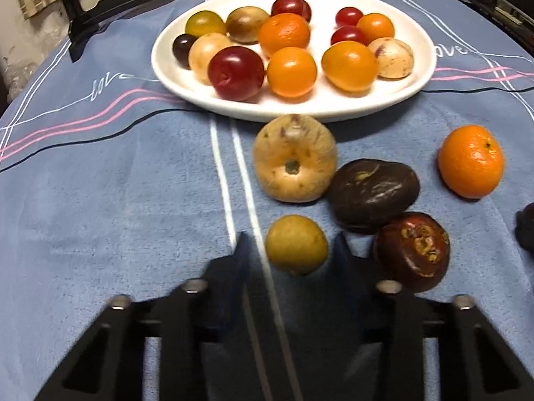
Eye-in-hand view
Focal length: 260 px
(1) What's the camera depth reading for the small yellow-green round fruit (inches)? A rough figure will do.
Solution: about 4 inches
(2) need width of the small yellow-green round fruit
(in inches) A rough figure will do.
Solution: about 1 inch
